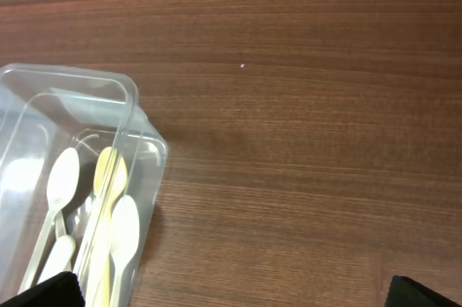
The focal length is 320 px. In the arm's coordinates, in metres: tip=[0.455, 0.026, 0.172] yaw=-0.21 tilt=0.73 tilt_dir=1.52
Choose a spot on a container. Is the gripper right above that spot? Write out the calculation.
Container: at (52, 108)
Where the gripper would land: (262, 277)
Gap right in the image ≈ -0.194 m
Gap up in the image ≈ 0.150 m
Image right, in the arm's axes = (cos(yaw), sin(yaw)) = (cos(-0.21), sin(-0.21)) = (0.978, -0.208)
Image up, in the arm's axes = (-sin(yaw), cos(yaw)) = (0.208, 0.978)
Move = gap right × image right + gap up × image up = -0.194 × (0.978, -0.208) + 0.150 × (0.208, 0.978) = (-0.159, 0.187) m
Goal = tip + move = (0.455, 0.026) + (-0.159, 0.187) = (0.296, 0.213) m
Distance to move = √((-0.159)² + 0.187²) = 0.245 m
Lined up (within 0.02 m)? 0.245 ≥ 0.02, so no
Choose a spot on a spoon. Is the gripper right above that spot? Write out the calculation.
Spoon: at (64, 173)
Where the gripper would land: (262, 277)
Gap right in the image ≈ -0.189 m
Gap up in the image ≈ 0.093 m
Image right, in the arm's axes = (cos(yaw), sin(yaw)) = (cos(-0.21), sin(-0.21)) = (0.978, -0.208)
Image up, in the arm's axes = (-sin(yaw), cos(yaw)) = (0.208, 0.978)
Move = gap right × image right + gap up × image up = -0.189 × (0.978, -0.208) + 0.093 × (0.208, 0.978) = (-0.165, 0.130) m
Goal = tip + move = (0.455, 0.026) + (-0.165, 0.130) = (0.290, 0.156) m
Distance to move = √((-0.165)² + 0.130²) = 0.210 m
Lined up (within 0.02 m)? 0.210 ≥ 0.02, so no
